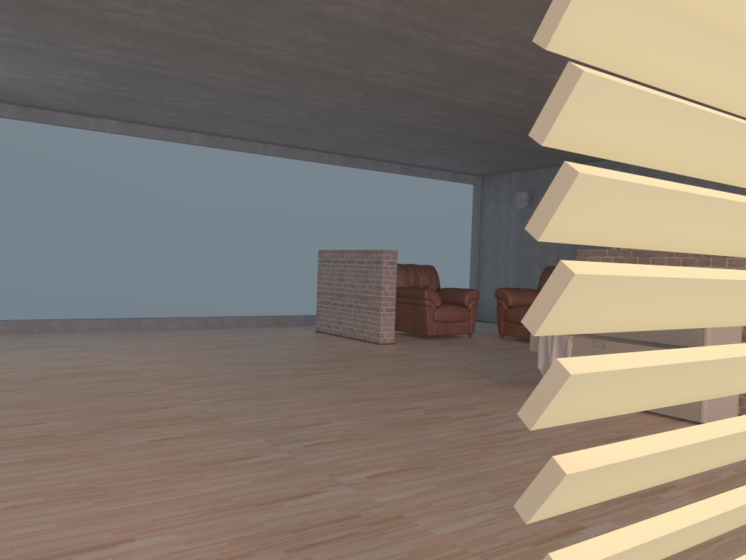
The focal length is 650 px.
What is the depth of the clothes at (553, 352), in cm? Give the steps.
Opposite edges: (543, 335), (543, 376)
True size ≈ 27.3 cm
Apparent size = 376 - 335 = 41 px
Distance from the camera = focal length · true size / apparent size = 650 · 27.3 / 41 = 432.8 cm
